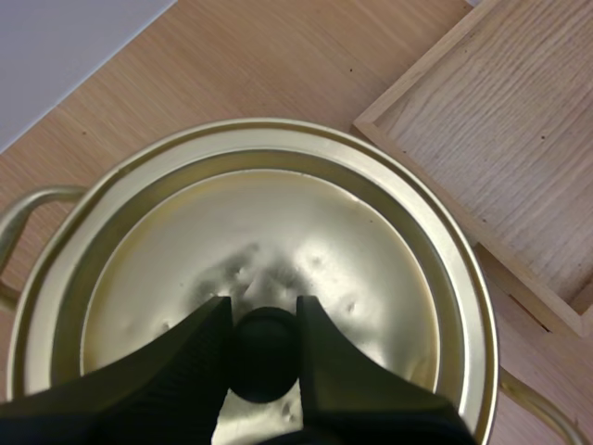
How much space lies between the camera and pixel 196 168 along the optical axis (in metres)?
0.140

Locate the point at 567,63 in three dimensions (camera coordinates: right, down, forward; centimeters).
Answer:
(15.9, -9.5, 21.5)

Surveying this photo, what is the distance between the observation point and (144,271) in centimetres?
14.0

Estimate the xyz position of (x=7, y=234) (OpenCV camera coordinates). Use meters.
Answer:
(-0.101, 0.004, 0.122)

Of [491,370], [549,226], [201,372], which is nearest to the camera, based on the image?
[201,372]

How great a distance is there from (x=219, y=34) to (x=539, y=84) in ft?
0.655

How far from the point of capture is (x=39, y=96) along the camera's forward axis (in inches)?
8.68

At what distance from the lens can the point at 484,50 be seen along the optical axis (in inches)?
8.50

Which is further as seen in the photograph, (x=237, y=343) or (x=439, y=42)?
(x=439, y=42)

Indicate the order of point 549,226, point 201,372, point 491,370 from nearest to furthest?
point 201,372 → point 491,370 → point 549,226

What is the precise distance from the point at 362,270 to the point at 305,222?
3.0cm

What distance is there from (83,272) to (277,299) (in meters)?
0.073

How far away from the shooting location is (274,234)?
0.144 m

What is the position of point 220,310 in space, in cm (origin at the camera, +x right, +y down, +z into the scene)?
(-2.7, 2.9, 11.9)

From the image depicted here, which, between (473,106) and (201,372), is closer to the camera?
(201,372)

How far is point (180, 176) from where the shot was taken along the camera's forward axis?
0.140 metres

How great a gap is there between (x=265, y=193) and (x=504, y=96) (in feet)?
0.535

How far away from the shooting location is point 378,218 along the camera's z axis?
0.144 m

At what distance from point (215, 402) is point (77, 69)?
0.220m

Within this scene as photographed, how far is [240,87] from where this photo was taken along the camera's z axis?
22.4 cm

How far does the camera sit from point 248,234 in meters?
0.143

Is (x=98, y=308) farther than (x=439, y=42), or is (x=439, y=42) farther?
(x=439, y=42)

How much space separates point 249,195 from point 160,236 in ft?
0.126
